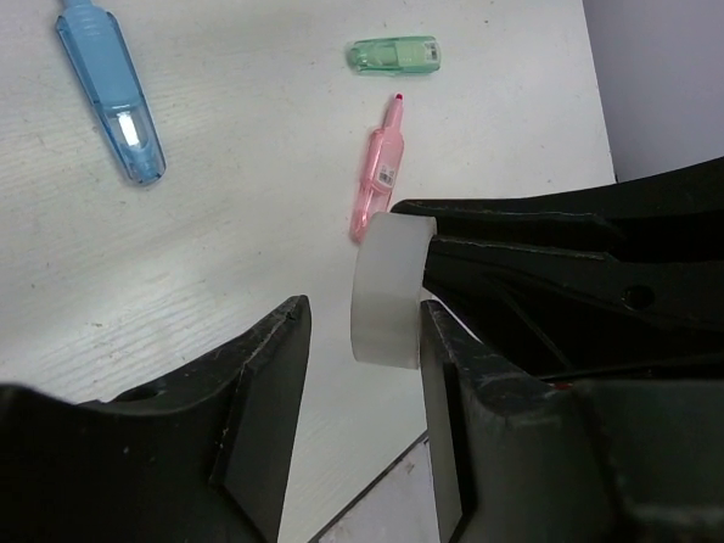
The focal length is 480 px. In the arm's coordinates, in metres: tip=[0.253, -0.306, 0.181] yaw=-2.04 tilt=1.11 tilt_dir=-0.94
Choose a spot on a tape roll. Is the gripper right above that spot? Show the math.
Tape roll: at (393, 250)
Spot straight below the gripper: (363, 309)
Offset right in the image ~ 0.007 m
Offset up in the image ~ 0.018 m
Image right, in the arm's axes = (cos(yaw), sin(yaw)) = (cos(-2.04), sin(-2.04)) = (-0.452, -0.892)
Image up, in the arm's axes = (-sin(yaw), cos(yaw)) = (0.892, -0.452)
Move = offset right * image right + offset up * image up = 0.007 * (-0.452, -0.892) + 0.018 * (0.892, -0.452) = (0.013, -0.014) m
Goal = tip + move = (0.253, -0.306) + (0.013, -0.014) = (0.266, -0.320) m
Distance to move = sqrt(0.013**2 + (-0.014)**2) = 0.019 m
Lined up (within 0.02 m)? 0.019 < 0.02, so yes
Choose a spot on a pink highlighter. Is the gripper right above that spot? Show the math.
Pink highlighter: at (385, 150)
Spot straight below the gripper: (363, 309)
Offset right in the image ~ 0.138 m
Offset up in the image ~ 0.101 m
Image right, in the arm's axes = (cos(yaw), sin(yaw)) = (cos(-2.04), sin(-2.04)) = (-0.452, -0.892)
Image up, in the arm's axes = (-sin(yaw), cos(yaw)) = (0.892, -0.452)
Move = offset right * image right + offset up * image up = 0.138 * (-0.452, -0.892) + 0.101 * (0.892, -0.452) = (0.028, -0.169) m
Goal = tip + move = (0.253, -0.306) + (0.028, -0.169) = (0.281, -0.475) m
Distance to move = sqrt(0.028**2 + (-0.169)**2) = 0.171 m
Lined up (within 0.02 m)? 0.171 >= 0.02, so no
